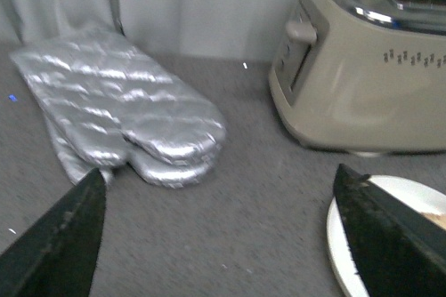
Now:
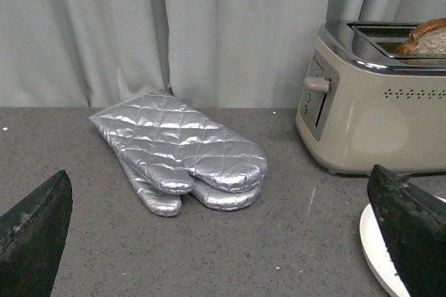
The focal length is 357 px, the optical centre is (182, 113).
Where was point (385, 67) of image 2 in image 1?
[390, 20]
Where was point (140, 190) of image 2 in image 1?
[61, 155]
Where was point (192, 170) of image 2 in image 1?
[130, 134]
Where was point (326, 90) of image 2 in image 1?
[312, 41]
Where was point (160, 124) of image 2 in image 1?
[100, 70]
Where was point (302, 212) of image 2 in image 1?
[261, 192]
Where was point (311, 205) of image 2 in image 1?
[273, 185]
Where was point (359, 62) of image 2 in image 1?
[357, 10]
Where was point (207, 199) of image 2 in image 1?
[146, 172]
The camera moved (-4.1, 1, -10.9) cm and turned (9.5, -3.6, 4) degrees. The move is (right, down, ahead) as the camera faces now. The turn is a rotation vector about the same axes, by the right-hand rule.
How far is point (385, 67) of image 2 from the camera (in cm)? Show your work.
Same point in image 1: (390, 20)
Lens distortion: small
With the camera's turn undone = (390, 20) rotated by (-9.5, 3.6, -4) degrees = (409, 64)
Shift in x = 409 − 385 = 24 px
Pixels from centre = 409 − 182 = 227 px
Depth = (focal length × move right − pixels from centre × move ahead) / shift = (357 × (-4.1) − 227 × (-10.9)) / 24 = (-1463.7 − (-2474.3)) / 24 = 1010.6 / 24 = 42.1 cm
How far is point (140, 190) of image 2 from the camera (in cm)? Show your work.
Same point in image 1: (61, 155)
Lens distortion: small
With the camera's turn undone = (61, 155) rotated by (-9.5, 3.6, -4) degrees = (87, 223)
Shift in x = 87 − 140 = -53 px
Pixels from centre = 87 − 182 = -95 px
Depth = (focal length × move right − pixels from centre × move ahead) / shift = (357 × (-4.1) − (-95) × (-10.9)) / (-53) = (-1463.7 − 1035.5) / (-53) = -2499.2 / (-53) = 47.2 cm
